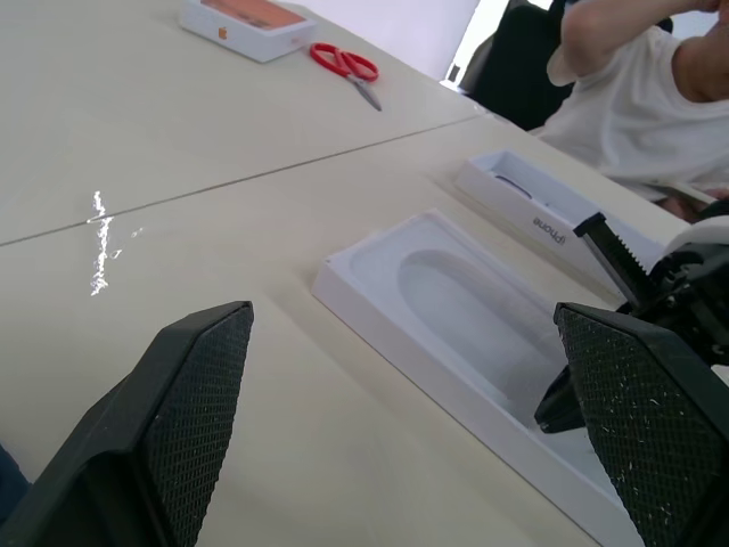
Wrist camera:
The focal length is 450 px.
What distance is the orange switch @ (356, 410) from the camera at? orange switch not visible
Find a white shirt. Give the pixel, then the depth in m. (615, 68), 0.850 m
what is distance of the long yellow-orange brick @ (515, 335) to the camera no long yellow-orange brick in view
